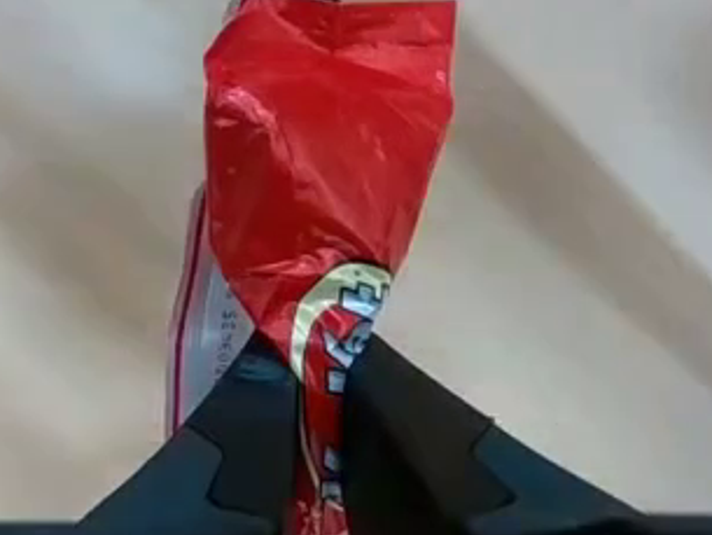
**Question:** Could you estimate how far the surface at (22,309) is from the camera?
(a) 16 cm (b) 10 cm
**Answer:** a

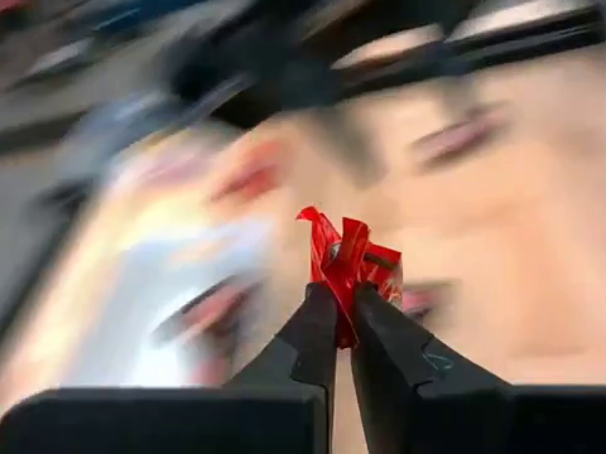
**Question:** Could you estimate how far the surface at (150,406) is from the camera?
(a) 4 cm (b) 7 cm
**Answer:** a

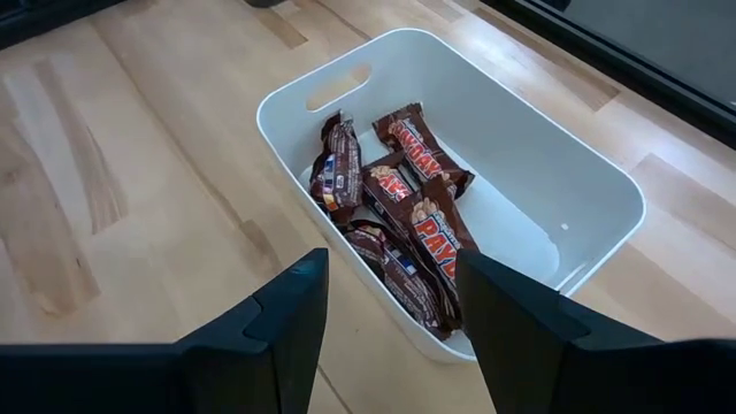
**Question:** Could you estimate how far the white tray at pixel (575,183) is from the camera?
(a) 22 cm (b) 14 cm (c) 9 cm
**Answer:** a

